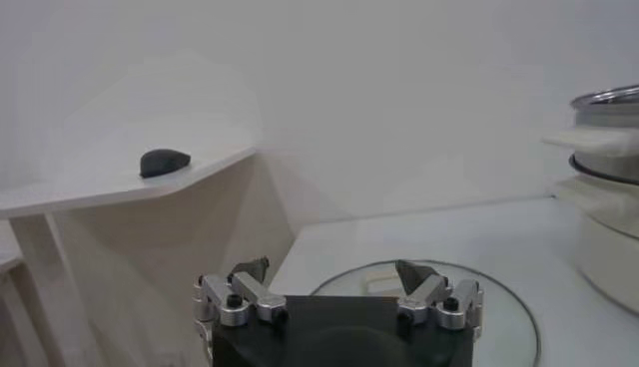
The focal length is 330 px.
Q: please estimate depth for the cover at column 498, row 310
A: 39.6 centimeters
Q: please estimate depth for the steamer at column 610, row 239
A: 34.5 centimeters
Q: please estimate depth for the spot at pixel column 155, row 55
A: 71.7 centimeters
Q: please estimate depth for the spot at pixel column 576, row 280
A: 41.7 centimeters
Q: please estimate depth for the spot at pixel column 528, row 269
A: 45.7 centimeters
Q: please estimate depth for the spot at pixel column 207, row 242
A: 85.3 centimeters
